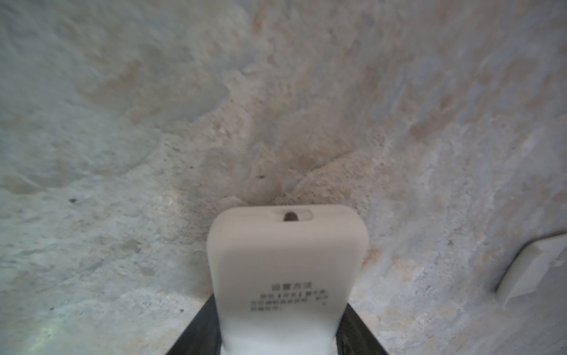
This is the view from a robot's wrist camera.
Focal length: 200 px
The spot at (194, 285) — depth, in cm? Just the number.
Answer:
8.9
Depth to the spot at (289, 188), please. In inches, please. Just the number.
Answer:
2.9
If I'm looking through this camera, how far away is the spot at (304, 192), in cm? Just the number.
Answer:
7.6
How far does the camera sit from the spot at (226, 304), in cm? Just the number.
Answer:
7.0
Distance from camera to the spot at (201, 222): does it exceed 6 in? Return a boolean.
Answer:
False
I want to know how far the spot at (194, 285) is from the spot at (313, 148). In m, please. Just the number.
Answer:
0.075
